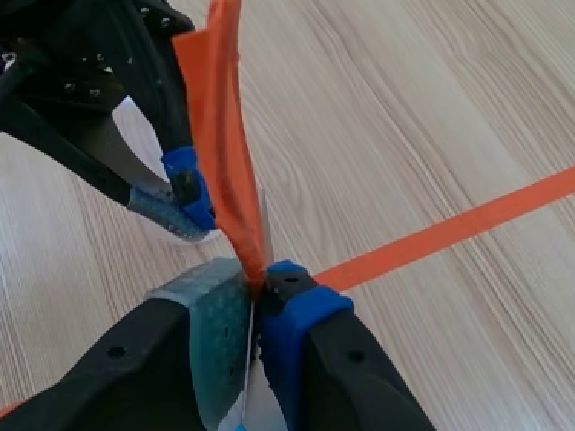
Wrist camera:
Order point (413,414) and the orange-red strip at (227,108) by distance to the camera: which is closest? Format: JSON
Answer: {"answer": "point (413,414)"}
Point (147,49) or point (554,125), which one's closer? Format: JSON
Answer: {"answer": "point (147,49)"}
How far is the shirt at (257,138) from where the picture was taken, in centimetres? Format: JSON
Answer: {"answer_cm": null}
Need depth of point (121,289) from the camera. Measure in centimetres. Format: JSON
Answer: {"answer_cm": 44.2}
